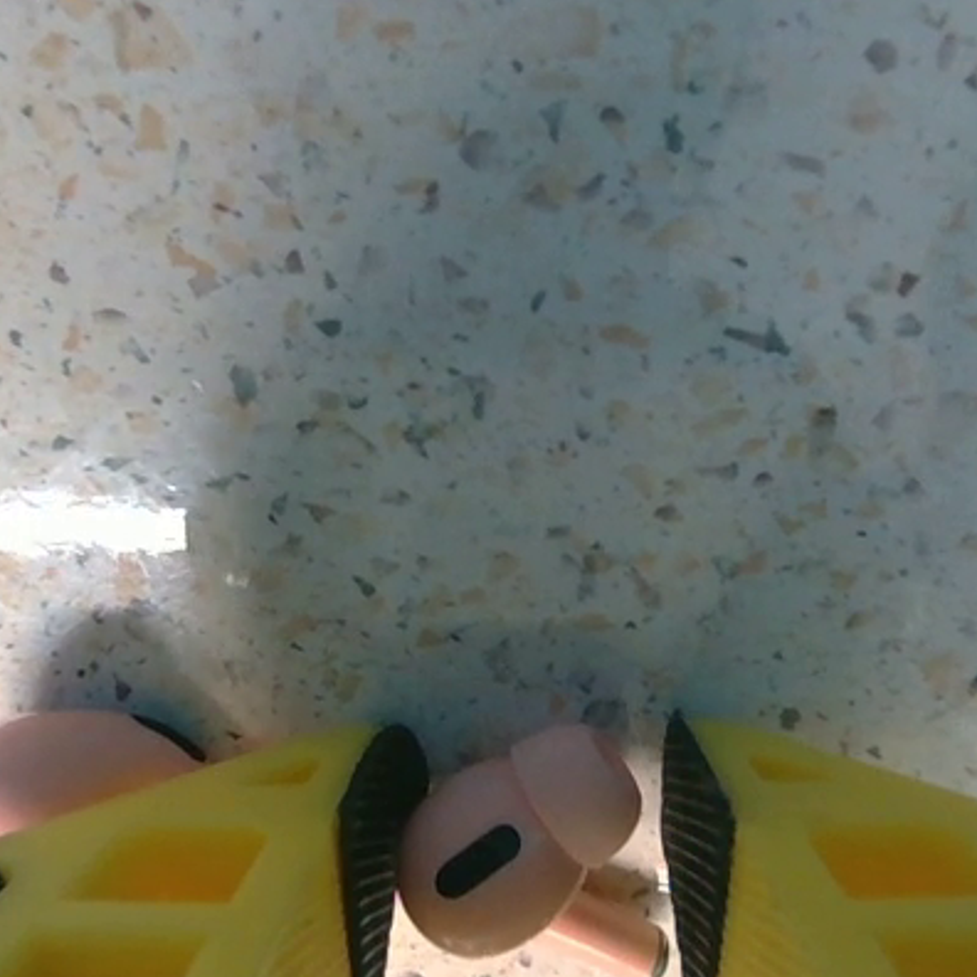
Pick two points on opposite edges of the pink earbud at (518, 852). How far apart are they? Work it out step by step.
True size ~ 1.9 cm
Opposite edges: (403, 852), (615, 852)
Apparent size = 615 - 403 = 212 px
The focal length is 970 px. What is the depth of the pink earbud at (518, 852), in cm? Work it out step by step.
Depth = focal length * true size / apparent size = 970 * 1.9 / 212 = 8.7 cm
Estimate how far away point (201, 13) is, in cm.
6.9
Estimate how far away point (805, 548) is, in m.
0.084
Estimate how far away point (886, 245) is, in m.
0.075
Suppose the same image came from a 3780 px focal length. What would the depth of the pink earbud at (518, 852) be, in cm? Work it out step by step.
Depth = focal length * true size / apparent size = 3780 * 1.9 / 212 = 33.9 cm
